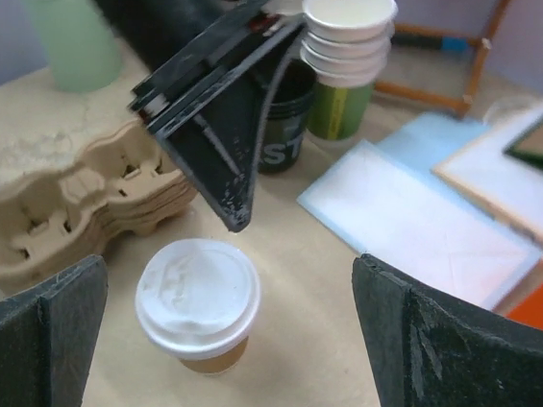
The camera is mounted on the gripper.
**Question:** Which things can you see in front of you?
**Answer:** I can see a small container with a white lid, an egg-carton-like cardboard tray, stacked paper cups, a black cup, some flat white and blue sheets, and black gripper parts.

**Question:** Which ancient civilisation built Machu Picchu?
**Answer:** The Inca civilisation.

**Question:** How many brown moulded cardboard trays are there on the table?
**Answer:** There is one brown moulded cardboard tray.

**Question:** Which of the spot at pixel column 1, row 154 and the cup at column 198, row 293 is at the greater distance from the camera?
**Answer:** The spot at pixel column 1, row 154.

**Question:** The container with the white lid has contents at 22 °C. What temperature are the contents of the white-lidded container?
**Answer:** 22 °C.

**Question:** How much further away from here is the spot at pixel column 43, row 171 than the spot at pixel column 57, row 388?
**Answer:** 10.8 inches.

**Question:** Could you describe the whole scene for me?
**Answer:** A pale tabletop holds a small white-lidded container in front, with a brown moulded cardboard tray to its left. Behind it are a black cup and stacked paper cups, and flat white and blue sheets lie to the right. Black gripper parts reach into view from the top and the lower corners.

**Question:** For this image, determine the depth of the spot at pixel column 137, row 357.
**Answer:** 13.4 inches.

